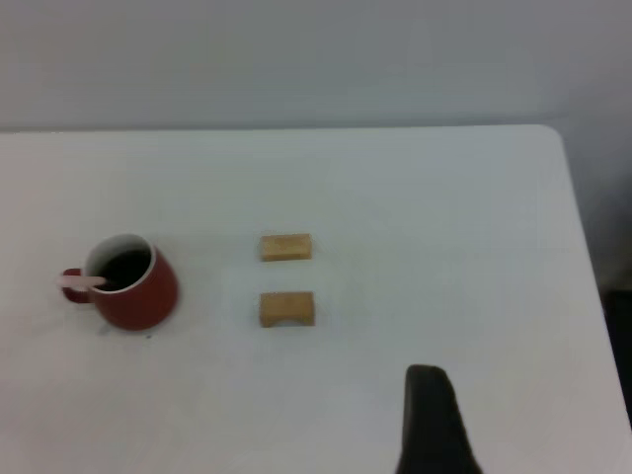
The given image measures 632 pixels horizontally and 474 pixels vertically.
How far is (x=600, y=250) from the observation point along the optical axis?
1077 mm

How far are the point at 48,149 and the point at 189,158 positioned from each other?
197mm

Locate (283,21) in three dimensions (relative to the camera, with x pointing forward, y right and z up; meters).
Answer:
(0.665, -0.030, 0.244)

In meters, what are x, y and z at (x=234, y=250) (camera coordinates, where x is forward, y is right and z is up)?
(0.735, -0.093, -0.010)

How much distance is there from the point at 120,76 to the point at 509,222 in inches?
20.14

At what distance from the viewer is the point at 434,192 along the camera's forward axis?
2.530ft

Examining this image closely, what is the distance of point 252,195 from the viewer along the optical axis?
2.560 ft

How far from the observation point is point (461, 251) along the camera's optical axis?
2.366 feet

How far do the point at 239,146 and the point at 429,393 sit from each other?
74.5 cm

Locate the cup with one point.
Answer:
(129,286)

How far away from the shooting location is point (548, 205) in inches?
29.61

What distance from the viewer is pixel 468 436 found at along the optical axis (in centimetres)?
59.9

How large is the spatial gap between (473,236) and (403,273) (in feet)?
0.33

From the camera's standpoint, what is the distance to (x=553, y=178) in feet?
2.54

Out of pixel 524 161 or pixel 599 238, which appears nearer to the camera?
pixel 524 161

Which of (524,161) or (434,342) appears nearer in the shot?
(434,342)

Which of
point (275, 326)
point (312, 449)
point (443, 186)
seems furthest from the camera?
point (443, 186)

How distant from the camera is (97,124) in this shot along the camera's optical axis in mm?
838
